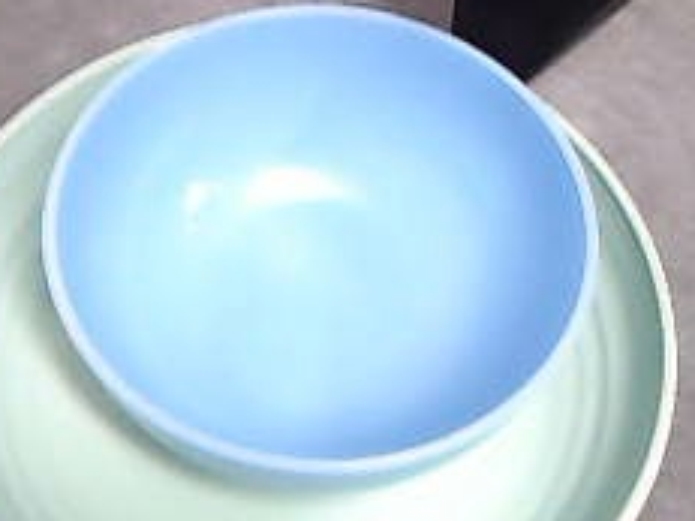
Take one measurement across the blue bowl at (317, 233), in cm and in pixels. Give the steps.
True size: about 13.0 cm
Edges: (137, 420), (492, 65)
Apparent size = sqrt((492 - 137)^2 + (420 - 65)^2) = 502 px
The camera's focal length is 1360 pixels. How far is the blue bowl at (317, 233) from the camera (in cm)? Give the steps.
Distance from the camera = focal length * true size / apparent size = 1360 * 13.0 / 502 = 35.2 cm
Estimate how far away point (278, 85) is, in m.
0.372
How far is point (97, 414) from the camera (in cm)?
32.9
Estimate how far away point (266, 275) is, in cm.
37.5
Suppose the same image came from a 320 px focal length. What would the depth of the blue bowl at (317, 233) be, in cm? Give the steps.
Distance from the camera = focal length * true size / apparent size = 320 * 13.0 / 502 = 8.3 cm
